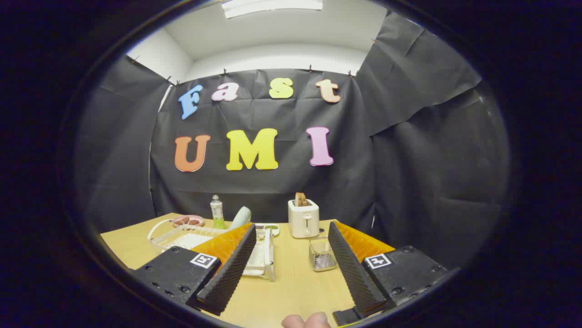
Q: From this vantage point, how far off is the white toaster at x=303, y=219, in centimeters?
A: 57.7 cm
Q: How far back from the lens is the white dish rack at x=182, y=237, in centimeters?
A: 40.2 cm
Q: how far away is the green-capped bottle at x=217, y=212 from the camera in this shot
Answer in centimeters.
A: 59.8 cm
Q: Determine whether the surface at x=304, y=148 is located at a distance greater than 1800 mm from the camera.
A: no
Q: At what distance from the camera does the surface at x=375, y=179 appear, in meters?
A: 0.953 m
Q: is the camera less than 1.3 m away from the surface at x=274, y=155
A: yes
